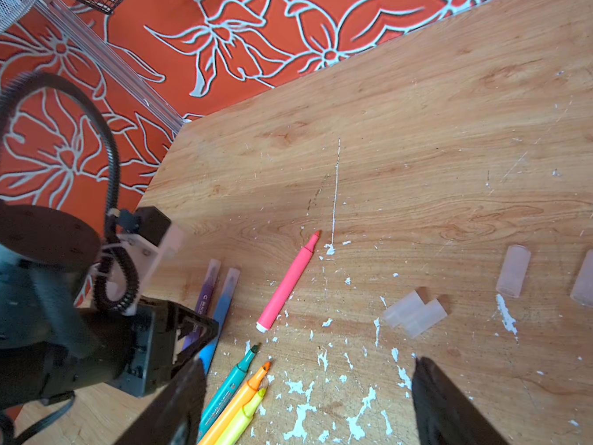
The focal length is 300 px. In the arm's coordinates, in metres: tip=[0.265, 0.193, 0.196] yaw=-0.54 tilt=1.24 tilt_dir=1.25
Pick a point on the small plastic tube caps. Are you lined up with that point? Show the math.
Small plastic tube caps: at (512, 269)
Going straight down, the gripper lands at: (443, 427)
Error right in the picture ~ 0.081 m
Error up in the picture ~ 0.090 m
Picture right, in the arm's axes = (cos(yaw), sin(yaw)) = (cos(-0.54), sin(-0.54)) = (0.858, -0.514)
Picture up, in the arm's axes = (-sin(yaw), cos(yaw)) = (0.514, 0.858)
Move = error right * picture right + error up * picture up = 0.081 * (0.858, -0.514) + 0.090 * (0.514, 0.858) = (0.116, 0.036) m
Goal = tip + move = (0.265, 0.193) + (0.116, 0.036) = (0.381, 0.229) m
Length of the move = sqrt(0.116**2 + 0.036**2) = 0.121 m
Lined up (within 0.02 m)? 0.121 >= 0.02, so no
